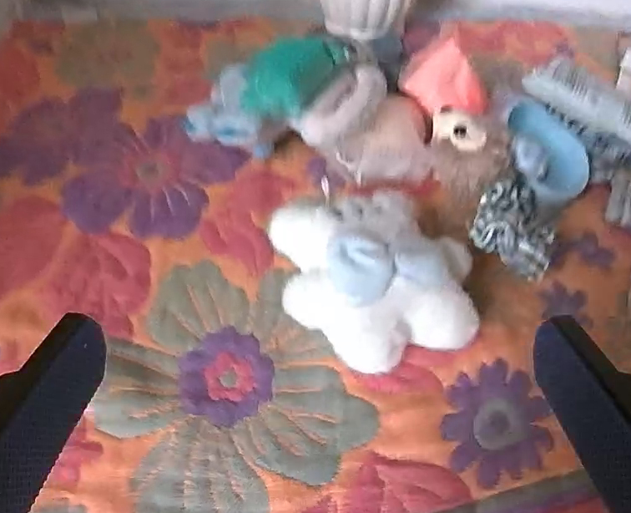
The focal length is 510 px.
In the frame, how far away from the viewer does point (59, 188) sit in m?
0.283

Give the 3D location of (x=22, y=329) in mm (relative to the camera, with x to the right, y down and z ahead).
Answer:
(-138, 40, 215)

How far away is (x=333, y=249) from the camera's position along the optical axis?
8.35 inches

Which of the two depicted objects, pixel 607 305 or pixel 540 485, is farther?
pixel 607 305

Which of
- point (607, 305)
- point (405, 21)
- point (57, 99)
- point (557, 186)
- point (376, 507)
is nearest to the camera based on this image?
point (376, 507)

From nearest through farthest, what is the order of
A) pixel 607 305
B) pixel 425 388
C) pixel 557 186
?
1. pixel 425 388
2. pixel 607 305
3. pixel 557 186

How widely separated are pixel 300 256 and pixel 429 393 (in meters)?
0.082

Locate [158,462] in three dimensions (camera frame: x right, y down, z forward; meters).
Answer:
(-0.060, 0.082, 0.182)

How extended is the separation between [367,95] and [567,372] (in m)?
0.188

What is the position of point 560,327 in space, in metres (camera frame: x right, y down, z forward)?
(0.051, 0.017, 0.099)

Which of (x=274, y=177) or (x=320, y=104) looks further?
(x=274, y=177)

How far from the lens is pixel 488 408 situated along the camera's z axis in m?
0.201

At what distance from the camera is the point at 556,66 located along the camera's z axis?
0.854 ft

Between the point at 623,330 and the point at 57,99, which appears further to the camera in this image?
the point at 57,99

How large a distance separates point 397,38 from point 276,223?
26.8 centimetres

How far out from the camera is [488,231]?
0.223 metres

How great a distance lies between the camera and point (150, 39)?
410mm

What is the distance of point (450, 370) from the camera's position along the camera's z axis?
0.705 ft

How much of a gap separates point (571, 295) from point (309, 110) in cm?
16.4

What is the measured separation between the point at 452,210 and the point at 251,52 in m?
0.229

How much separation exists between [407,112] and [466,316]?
0.394ft

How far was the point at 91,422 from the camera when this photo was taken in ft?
0.622

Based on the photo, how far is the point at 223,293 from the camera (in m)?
0.240
